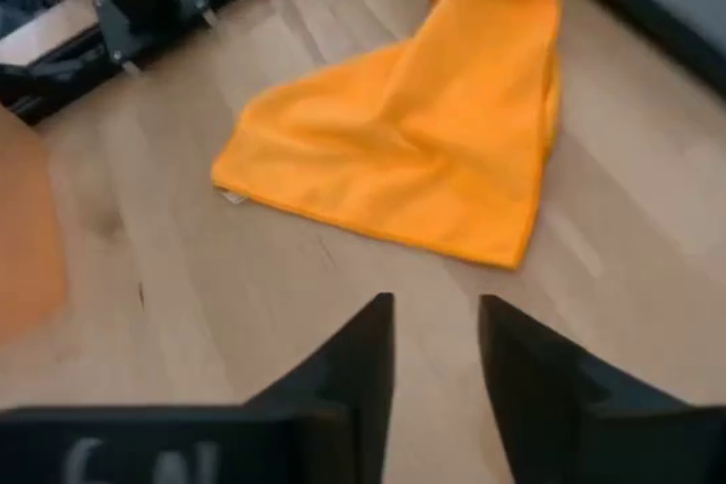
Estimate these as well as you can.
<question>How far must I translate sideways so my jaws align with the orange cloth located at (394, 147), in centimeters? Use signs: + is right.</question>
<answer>-2.0</answer>
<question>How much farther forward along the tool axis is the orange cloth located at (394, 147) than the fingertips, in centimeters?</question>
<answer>26.5</answer>
